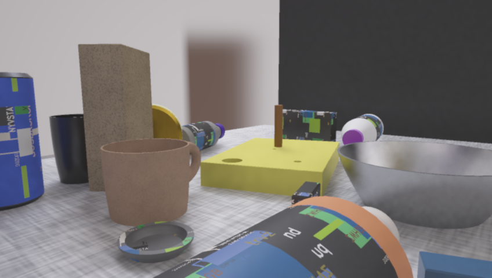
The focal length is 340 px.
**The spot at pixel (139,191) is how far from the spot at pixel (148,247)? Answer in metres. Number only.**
0.049

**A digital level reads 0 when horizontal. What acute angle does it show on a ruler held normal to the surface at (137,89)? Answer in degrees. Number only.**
0

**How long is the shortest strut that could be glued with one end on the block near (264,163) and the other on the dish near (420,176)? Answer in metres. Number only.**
0.019

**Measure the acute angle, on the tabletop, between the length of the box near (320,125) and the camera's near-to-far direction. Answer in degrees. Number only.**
48

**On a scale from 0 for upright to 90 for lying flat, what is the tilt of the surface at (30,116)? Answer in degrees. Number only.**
0

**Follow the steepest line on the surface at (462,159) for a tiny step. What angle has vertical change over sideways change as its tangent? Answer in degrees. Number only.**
65

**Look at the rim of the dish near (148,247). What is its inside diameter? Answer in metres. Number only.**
0.041

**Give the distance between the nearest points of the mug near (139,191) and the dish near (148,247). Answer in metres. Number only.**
0.014

